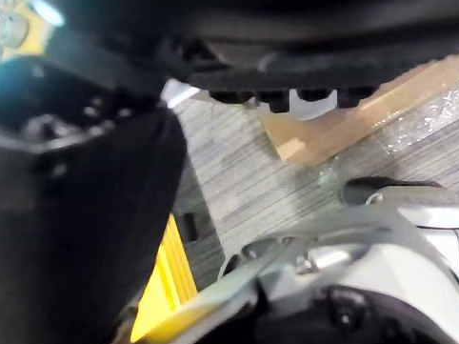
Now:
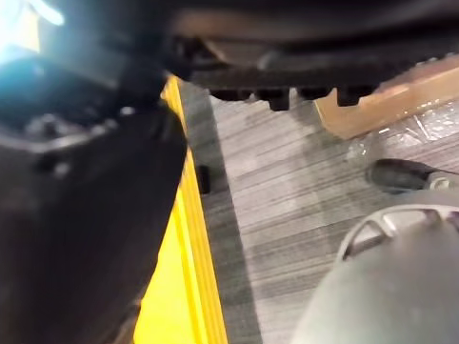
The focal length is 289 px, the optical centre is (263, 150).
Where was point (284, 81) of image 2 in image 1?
on the gripper
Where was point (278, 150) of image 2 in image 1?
[256, 186]
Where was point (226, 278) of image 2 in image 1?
hidden
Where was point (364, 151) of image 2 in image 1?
[334, 174]
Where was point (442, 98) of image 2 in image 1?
[393, 115]
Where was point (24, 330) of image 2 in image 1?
on the gripper
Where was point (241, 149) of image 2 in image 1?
[221, 191]
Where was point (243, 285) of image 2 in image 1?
hidden
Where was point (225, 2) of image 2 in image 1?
on the gripper
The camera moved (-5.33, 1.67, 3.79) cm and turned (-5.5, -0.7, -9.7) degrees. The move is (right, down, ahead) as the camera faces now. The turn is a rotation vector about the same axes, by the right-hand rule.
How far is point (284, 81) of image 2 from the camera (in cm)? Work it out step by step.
Same point in image 1: it moves with the camera, so can't triangulate
Depth by eye ≈ 5.7 cm
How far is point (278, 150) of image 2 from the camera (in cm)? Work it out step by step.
Same point in image 1: (256, 186)
Lens distortion: small
With the camera's turn undone = (256, 186) rotated by (5.5, 0.7, 9.7) degrees = (256, 157)
Disparity in x = 256 - 278 = -22 px
Pixels from centre = 256 - 263 = -7 px
Depth = (focal length × move right - pixels from centre × move ahead) / disparity = (289 × (-5.33) - (-7) × 3.79) / (-22) = (-1540.37 - (-26.53)) / (-22) = -1513.84 / (-22) = 68.8 cm
